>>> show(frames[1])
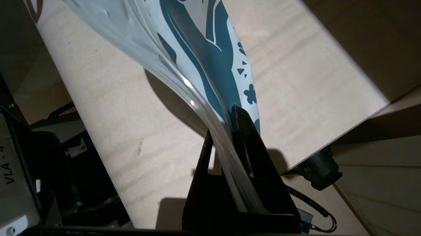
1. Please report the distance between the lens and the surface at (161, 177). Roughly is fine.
It's roughly 15 cm from the lens.
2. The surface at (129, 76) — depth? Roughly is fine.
17 cm from the camera.
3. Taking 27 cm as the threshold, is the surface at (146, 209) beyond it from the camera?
no
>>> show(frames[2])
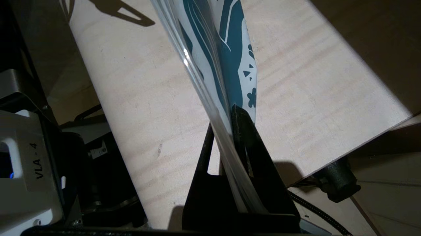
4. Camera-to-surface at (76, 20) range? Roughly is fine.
It's 22 cm away.
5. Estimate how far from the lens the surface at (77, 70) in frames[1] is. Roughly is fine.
18 cm or so.
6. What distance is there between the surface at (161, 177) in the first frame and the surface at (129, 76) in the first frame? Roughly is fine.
Estimated: 9 cm.
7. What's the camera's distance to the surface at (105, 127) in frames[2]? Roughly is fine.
Estimated at 76 cm.
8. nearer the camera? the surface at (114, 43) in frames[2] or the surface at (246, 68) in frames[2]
the surface at (246, 68) in frames[2]
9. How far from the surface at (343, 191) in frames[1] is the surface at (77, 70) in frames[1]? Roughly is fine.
The distance is about 96 cm.
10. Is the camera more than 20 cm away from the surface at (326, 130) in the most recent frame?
no
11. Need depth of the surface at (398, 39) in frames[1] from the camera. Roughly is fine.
16 cm or so.
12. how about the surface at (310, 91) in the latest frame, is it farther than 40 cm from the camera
no
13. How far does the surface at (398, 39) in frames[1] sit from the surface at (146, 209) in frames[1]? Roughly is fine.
23 cm or so.
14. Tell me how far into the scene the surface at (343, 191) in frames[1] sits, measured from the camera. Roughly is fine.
I'd say 83 cm.
